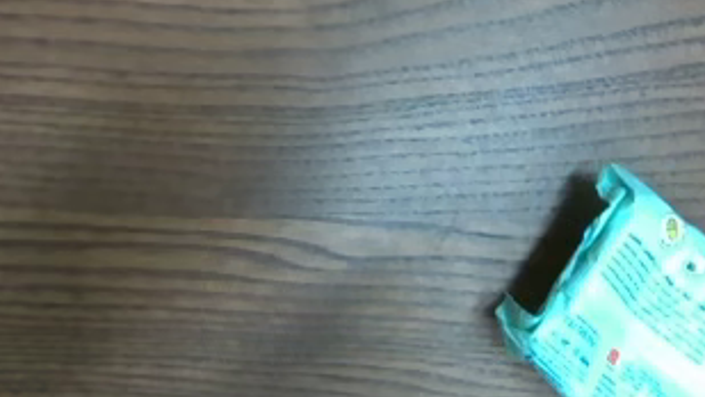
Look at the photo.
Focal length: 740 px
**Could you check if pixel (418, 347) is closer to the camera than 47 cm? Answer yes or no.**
Yes

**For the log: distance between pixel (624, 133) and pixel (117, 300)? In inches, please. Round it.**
8

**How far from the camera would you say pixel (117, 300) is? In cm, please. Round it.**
26

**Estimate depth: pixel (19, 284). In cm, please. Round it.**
26

